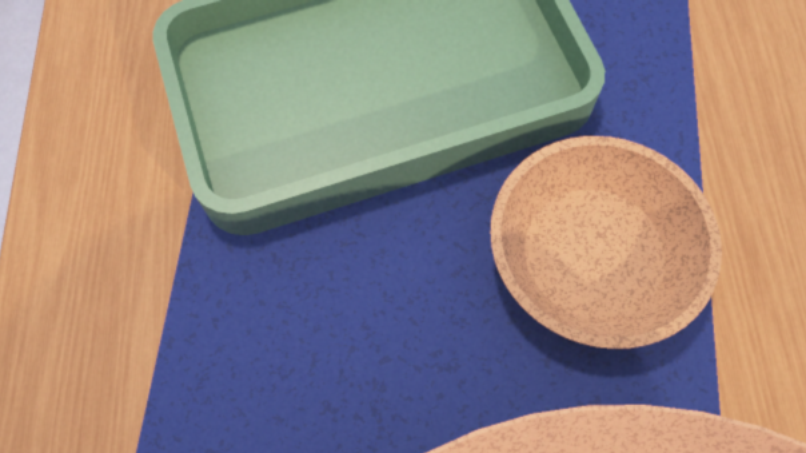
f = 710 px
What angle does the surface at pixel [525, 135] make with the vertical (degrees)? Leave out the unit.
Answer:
0
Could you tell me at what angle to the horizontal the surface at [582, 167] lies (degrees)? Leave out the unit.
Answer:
54
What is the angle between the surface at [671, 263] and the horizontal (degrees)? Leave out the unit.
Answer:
50
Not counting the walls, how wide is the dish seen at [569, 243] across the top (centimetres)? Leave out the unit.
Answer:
8
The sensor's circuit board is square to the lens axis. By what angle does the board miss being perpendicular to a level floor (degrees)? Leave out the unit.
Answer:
67
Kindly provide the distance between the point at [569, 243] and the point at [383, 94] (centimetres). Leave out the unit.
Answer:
10
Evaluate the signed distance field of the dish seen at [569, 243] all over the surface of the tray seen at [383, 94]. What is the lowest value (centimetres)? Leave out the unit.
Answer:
1
